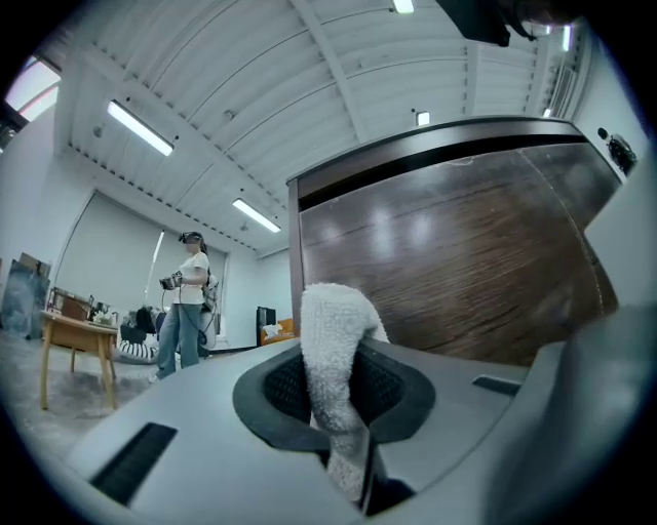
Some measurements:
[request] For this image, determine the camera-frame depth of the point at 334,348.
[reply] Approximately 3.0 in.
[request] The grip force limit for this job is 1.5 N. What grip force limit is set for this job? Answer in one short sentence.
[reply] The grip force limit is 1.5 N.
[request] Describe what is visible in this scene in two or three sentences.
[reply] A gripper holds a white, fluffy item in front of a dark brown wood-grain surface. Off to the left, a person wearing a headset stands near a light wooden table. The room has white walls, a ribbed white ceiling and long bright lights.
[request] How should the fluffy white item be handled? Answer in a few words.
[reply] Grip it gently, without snagging it.
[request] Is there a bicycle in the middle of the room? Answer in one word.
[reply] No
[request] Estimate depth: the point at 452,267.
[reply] Approximately 5.2 in.
